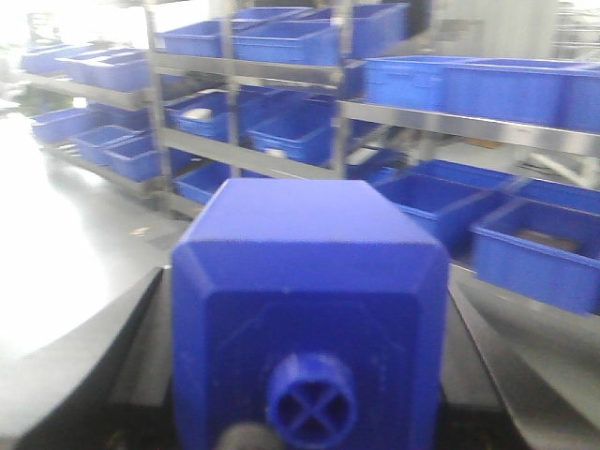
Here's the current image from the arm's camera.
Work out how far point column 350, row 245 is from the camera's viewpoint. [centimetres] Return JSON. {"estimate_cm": 7.8}
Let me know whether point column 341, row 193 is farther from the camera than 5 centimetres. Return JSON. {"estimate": true}
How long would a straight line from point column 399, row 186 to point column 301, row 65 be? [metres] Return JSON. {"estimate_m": 0.667}
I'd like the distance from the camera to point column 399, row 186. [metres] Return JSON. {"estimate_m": 1.996}
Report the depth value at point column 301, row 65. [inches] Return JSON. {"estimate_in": 69.0}
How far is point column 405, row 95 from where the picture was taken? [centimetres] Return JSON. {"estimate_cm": 150.9}
